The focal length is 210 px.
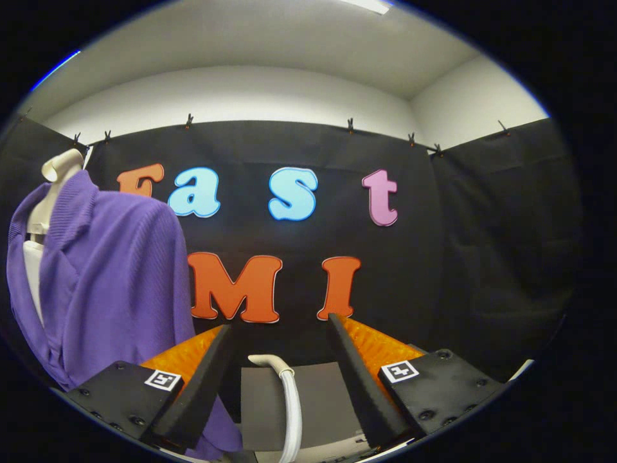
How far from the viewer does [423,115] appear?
164.1 centimetres

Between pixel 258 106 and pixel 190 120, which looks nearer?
pixel 190 120

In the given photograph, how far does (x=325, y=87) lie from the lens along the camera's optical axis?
1546 millimetres

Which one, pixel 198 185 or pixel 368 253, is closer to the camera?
pixel 198 185

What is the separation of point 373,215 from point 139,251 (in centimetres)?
85.2

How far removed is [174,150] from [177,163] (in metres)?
0.089

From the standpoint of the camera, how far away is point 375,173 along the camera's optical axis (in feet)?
2.975

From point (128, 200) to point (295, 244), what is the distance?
2.144 ft

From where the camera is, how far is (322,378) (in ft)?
1.296

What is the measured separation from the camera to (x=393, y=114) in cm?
169.1

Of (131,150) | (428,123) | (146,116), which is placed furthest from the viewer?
(428,123)

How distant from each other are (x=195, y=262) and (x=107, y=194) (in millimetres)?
617

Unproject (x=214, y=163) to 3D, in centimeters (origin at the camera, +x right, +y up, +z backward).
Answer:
(-37.3, 32.5, -76.1)

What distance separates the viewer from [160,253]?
151 millimetres

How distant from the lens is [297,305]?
76.8cm

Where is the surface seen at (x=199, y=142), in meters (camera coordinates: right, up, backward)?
(-0.467, 0.466, -0.768)

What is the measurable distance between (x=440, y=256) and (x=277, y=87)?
189.1 cm

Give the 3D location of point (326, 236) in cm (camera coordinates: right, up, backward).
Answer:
(7.2, -2.4, -81.3)

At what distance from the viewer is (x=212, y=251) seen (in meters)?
0.713

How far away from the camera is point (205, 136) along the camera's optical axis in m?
0.779

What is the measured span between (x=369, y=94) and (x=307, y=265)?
2086 mm

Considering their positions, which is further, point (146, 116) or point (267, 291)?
point (146, 116)

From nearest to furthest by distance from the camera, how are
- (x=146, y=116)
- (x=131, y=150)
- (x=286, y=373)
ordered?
1. (x=286, y=373)
2. (x=131, y=150)
3. (x=146, y=116)
